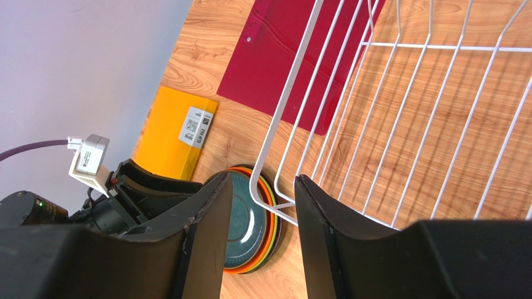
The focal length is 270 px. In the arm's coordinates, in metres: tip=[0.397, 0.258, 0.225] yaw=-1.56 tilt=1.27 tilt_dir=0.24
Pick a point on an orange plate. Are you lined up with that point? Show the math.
Orange plate: pixel (246, 267)
Going straight down, the gripper lands at: (370, 207)
Error right in the picture ≈ -0.164 m
Error up in the picture ≈ -0.071 m
Picture right, in the arm's axes = (cos(yaw), sin(yaw)) = (cos(-1.56), sin(-1.56)) = (0.011, -1.000)
Picture up, in the arm's axes = (-sin(yaw), cos(yaw)) = (1.000, 0.011)
Move = error right · picture right + error up · picture up = -0.164 · (0.011, -1.000) + (-0.071) · (1.000, 0.011) = (-0.073, 0.163) m
Goal = tip + move = (0.397, 0.258) + (-0.073, 0.163) = (0.324, 0.421) m
Distance to move = √((-0.073)² + 0.163²) = 0.179 m
Lined up (within 0.02 m)? 0.179 ≥ 0.02, so no
